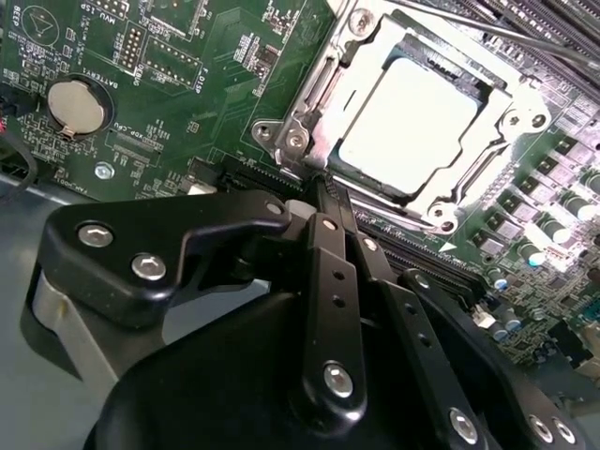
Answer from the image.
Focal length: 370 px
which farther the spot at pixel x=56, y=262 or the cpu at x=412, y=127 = cpu at x=412, y=127
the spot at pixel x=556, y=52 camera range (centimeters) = 13.3
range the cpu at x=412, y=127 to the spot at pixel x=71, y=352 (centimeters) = 12.7
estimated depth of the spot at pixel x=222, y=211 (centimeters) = 10.0
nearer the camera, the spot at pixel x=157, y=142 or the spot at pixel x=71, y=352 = spot at pixel x=71, y=352
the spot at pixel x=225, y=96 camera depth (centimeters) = 14.2
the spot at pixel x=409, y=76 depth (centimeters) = 13.0
